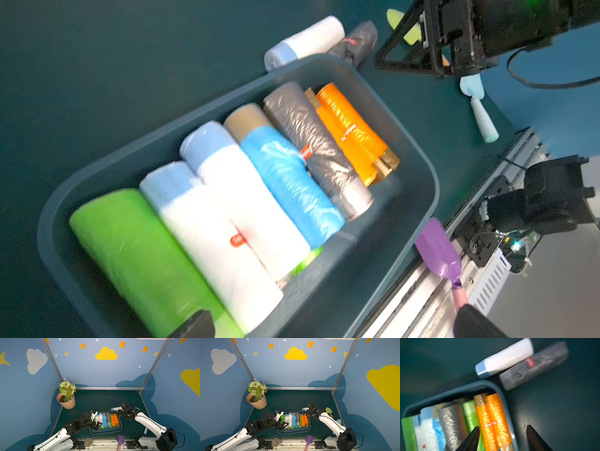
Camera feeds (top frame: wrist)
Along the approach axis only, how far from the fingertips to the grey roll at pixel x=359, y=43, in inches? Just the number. 15.3
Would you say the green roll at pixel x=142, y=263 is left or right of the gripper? left
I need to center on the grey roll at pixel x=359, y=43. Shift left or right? right
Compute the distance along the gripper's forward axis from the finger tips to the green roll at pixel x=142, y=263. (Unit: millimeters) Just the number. 65
